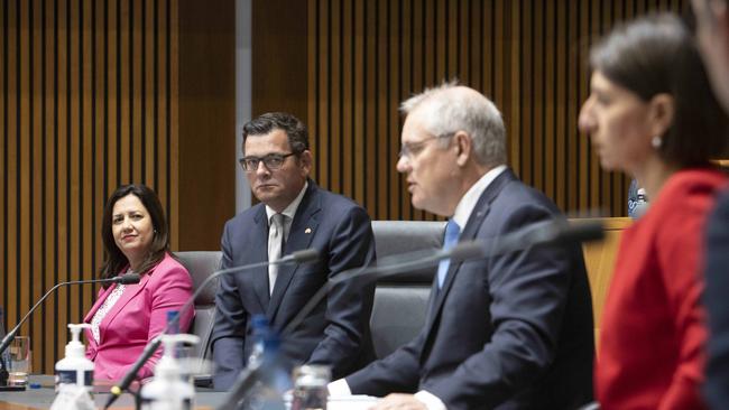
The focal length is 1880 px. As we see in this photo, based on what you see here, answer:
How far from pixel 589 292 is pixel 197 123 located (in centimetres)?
720

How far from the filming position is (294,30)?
11604 millimetres

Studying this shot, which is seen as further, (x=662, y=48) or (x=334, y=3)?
(x=334, y=3)

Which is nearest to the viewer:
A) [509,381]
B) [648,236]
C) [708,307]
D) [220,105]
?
[708,307]

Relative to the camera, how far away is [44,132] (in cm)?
1123

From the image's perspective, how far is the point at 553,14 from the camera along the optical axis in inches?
475

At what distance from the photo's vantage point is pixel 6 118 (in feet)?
36.5

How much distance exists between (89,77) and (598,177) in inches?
132

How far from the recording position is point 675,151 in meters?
2.76

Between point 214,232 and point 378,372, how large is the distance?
6554mm

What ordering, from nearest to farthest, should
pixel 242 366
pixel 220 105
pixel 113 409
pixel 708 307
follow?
pixel 708 307
pixel 113 409
pixel 242 366
pixel 220 105

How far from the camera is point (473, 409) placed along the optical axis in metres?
4.17

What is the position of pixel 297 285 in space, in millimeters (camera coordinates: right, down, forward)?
(-230, 277, 6489)

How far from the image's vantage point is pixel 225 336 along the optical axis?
22.1 feet

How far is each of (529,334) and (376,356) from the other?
9.01 feet

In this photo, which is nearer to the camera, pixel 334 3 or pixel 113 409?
pixel 113 409

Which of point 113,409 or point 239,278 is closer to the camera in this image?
point 113,409

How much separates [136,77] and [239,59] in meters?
0.65

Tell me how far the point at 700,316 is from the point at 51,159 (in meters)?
9.11

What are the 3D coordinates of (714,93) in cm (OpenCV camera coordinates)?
(51, -16, 272)

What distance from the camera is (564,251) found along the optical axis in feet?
13.9

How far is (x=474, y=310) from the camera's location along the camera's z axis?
4.40m

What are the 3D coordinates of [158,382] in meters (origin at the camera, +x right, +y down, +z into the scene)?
(-0.35, 0.30, 3.20)
